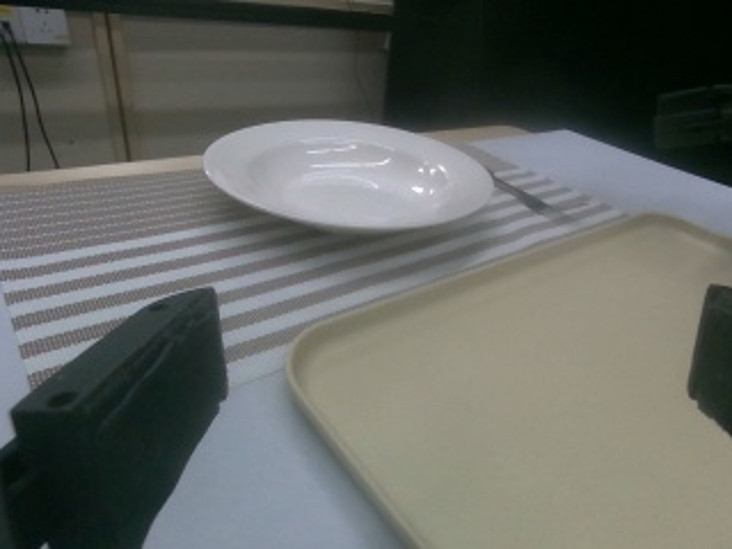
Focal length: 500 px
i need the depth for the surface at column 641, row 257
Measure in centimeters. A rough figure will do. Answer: Its depth is about 36 cm.
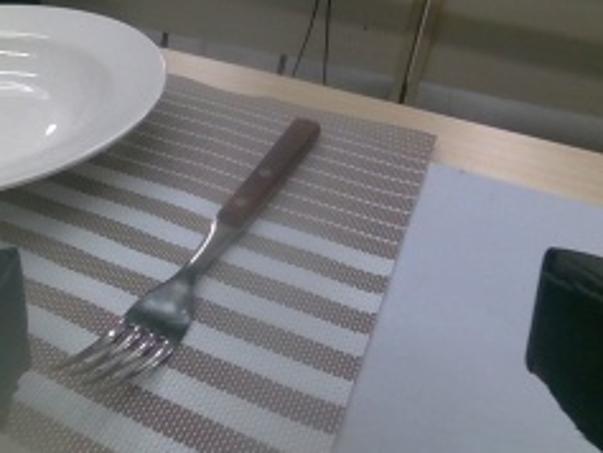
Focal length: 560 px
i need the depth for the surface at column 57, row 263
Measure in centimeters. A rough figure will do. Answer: Its depth is about 21 cm.
